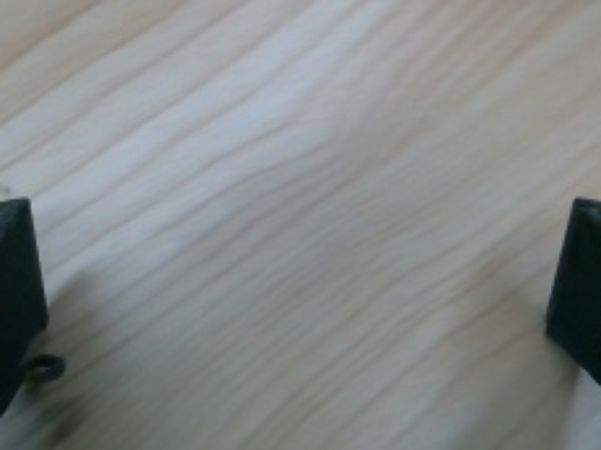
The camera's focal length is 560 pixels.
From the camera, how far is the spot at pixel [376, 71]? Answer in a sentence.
Measured from the camera, the spot at pixel [376, 71] is 4.8 inches away.

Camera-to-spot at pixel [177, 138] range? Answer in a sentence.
From the lens, the spot at pixel [177, 138] is about 4.4 inches away.

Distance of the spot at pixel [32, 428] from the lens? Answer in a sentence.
The spot at pixel [32, 428] appears at a camera distance of 3.4 inches.

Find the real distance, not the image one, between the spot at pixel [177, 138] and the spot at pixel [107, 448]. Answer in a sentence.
The spot at pixel [177, 138] and the spot at pixel [107, 448] sit about 2.3 inches from each other.

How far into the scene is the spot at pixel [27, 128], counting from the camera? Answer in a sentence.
The z-distance from the camera to the spot at pixel [27, 128] is 4.3 inches.

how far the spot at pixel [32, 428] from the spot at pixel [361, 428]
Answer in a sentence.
The straight-line distance between the spot at pixel [32, 428] and the spot at pixel [361, 428] is 2.1 inches.

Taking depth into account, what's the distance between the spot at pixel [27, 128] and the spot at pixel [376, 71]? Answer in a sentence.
The spot at pixel [27, 128] and the spot at pixel [376, 71] are 2.9 inches apart.

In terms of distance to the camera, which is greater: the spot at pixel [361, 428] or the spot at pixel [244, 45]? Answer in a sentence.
Of the spot at pixel [361, 428] and the spot at pixel [244, 45], the camera is farther from the spot at pixel [244, 45].

